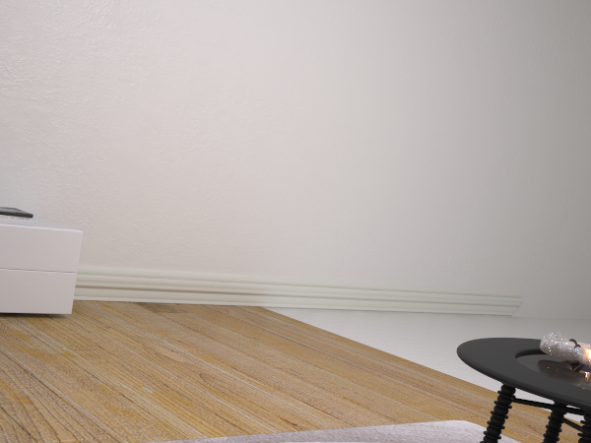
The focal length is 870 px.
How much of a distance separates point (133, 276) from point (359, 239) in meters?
1.63

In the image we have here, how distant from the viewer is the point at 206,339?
4.16 metres

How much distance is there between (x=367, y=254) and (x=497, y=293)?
4.48 ft

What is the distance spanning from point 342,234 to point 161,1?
6.30 ft

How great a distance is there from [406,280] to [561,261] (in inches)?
67.9

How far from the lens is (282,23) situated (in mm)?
5269

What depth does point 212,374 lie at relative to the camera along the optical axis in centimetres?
346

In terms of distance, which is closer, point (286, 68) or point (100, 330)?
point (100, 330)

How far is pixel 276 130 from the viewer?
210 inches

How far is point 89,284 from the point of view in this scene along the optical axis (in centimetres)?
473

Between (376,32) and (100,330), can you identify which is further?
(376,32)

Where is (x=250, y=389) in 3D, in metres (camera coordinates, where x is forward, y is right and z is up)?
(3.31, -0.17, -0.63)

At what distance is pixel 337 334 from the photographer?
4.88 meters

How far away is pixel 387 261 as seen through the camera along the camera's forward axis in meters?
6.00

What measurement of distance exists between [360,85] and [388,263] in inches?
49.1

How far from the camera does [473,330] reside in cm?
579

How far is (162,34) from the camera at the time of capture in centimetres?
483

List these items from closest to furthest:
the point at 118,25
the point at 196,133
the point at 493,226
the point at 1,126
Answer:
the point at 1,126, the point at 118,25, the point at 196,133, the point at 493,226

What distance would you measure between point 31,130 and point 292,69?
1660mm

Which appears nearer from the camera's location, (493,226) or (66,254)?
(66,254)

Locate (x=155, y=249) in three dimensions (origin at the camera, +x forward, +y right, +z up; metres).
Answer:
(4.97, -0.79, -0.16)

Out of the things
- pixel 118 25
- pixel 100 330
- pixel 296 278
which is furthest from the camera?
pixel 296 278

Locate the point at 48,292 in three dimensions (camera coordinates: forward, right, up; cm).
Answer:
(409, -114, -33)
